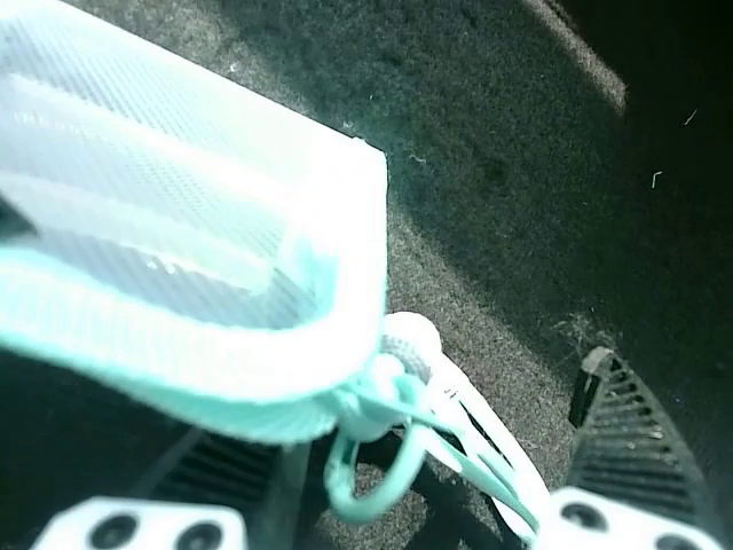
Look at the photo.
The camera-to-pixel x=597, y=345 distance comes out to 18.4 centimeters.
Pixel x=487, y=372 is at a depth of 17.1 centimeters.
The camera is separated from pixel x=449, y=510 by 16.4 centimeters.
